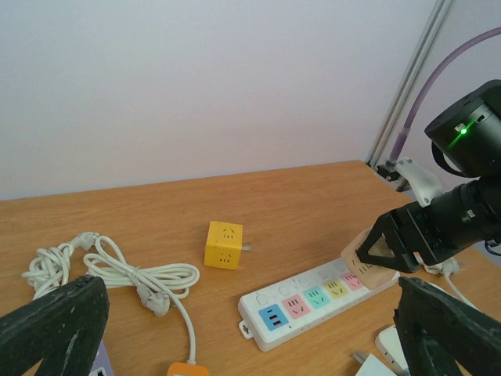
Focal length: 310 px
To aim at the white power strip at (286, 309), where should the TCP go, across and up or down? Answer: 2.0 in right, 11.5 in down
Check whether the yellow cube adapter at (223, 247) sits less than 20 in away from the jaw tips. True or false? Answer: true
Along the line the hand is pointing, how far ahead of the fingertips does the white power strip at (286, 309) lie? Answer: 10.2 in
